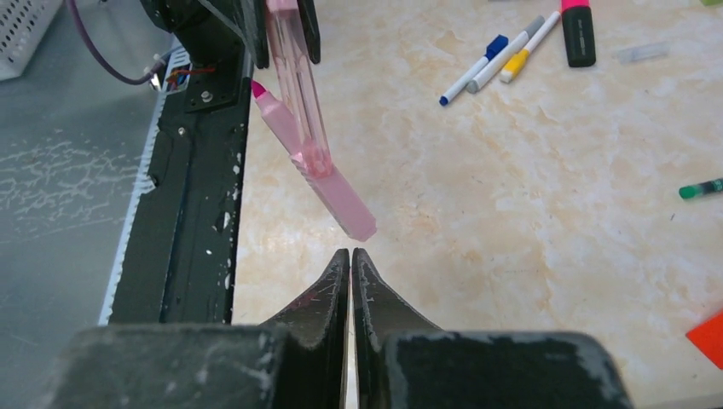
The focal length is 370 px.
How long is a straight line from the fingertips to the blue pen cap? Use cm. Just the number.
34.0
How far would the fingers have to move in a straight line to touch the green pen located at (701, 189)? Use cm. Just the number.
29.2
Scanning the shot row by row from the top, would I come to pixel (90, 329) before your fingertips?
No.
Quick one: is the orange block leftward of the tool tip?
No.
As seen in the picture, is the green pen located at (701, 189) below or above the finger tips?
Above.
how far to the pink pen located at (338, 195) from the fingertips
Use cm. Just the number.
2.7
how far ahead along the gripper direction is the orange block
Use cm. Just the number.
0.7
